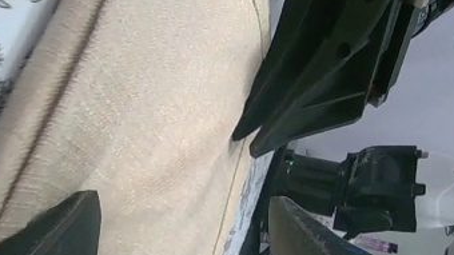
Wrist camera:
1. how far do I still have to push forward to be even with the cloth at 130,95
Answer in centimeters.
3.6
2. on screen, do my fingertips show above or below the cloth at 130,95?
below
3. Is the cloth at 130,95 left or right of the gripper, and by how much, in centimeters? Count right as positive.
-1.7
